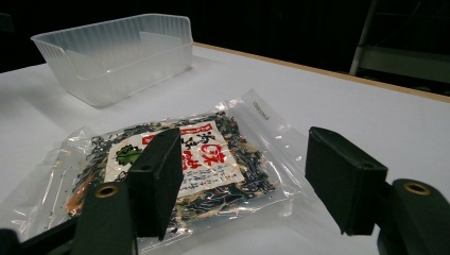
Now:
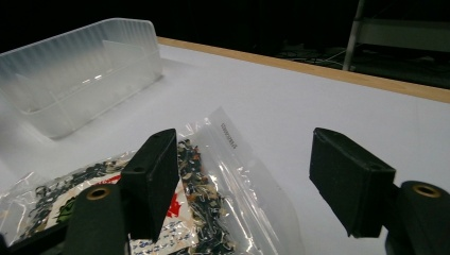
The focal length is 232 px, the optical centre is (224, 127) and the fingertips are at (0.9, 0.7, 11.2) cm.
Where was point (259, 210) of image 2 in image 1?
[293, 163]
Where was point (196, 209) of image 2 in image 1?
[240, 158]
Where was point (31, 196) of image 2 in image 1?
[87, 143]
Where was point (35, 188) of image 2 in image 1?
[91, 138]
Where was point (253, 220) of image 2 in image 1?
[289, 169]
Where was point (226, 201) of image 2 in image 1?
[264, 154]
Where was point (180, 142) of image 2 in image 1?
[217, 114]
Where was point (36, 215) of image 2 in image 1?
[94, 157]
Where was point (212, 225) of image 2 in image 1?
[255, 169]
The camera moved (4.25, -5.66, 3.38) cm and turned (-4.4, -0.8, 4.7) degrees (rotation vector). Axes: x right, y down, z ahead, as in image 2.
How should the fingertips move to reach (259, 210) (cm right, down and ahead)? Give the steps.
In image 1: (293, 163)
Lens distortion: small
With the camera's turn undone = (293, 163) rotated by (4.4, 0.8, -4.7) degrees = (298, 139)
Parallax in y = 139 − 210 = -71 px
Pixels from centre = 139 − 127 = 12 px
Depth = (focal length × move down − pixels from centre × move ahead) ÷ parallax = (232 × (-5.66) − 12 × 3.38) ÷ (-71) = (-1313.12 − 40.56) ÷ (-71) = -1353.68 ÷ (-71) = 19.1 cm
Right of the camera = (x − centre x) × depth ÷ focal length = (259 − 224) × 19.1 ÷ 232 = 2.9 cm
Down from the camera = (y − centre y) × depth ÷ focal length = (210 − 127) × 19.1 ÷ 232 = 6.8 cm
Offset = (right, down, depth) − fingertips = (2.9, 6.8, 19.1) − (0.9, 0.7, 11.2) = (2.0, 6.1, 7.9) cm
Between the fingers? no
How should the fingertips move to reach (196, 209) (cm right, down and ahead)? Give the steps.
In image 1: (240, 158)
Lens distortion: small
With the camera's turn undone = (240, 158) rotated by (4.4, 0.8, -4.7) degrees = (245, 139)
Parallax in y = 139 − 209 = -70 px
Pixels from centre = 139 − 127 = 12 px
Depth = (focal length × move down − pixels from centre × move ahead) ÷ parallax = (232 × (-5.66) − 12 × 3.38) ÷ (-70) = (-1313.12 − 40.56) ÷ (-70) = -1353.68 ÷ (-70) = 19.3 cm
Right of the camera = (x − centre x) × depth ÷ focal length = (196 − 224) × 19.3 ÷ 232 = -2.3 cm
Down from the camera = (y − centre y) × depth ÷ focal length = (209 − 127) × 19.3 ÷ 232 = 6.8 cm
Offset = (right, down, depth) − fingertips = (-2.3, 6.8, 19.3) − (0.9, 0.7, 11.2) = (-3.2, 6.1, 8.1) cm
Between the fingers? no
